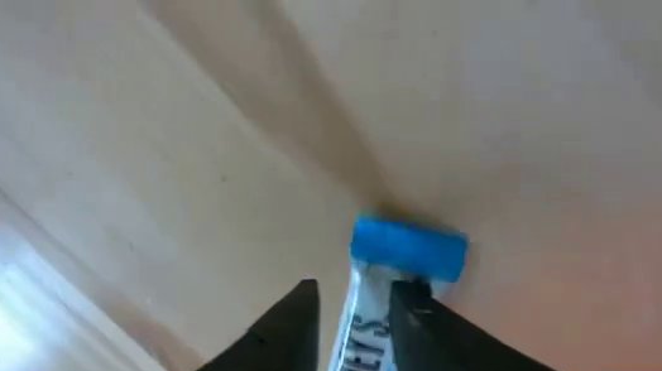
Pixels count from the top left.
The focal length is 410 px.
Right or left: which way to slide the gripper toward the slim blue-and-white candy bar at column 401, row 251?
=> Right
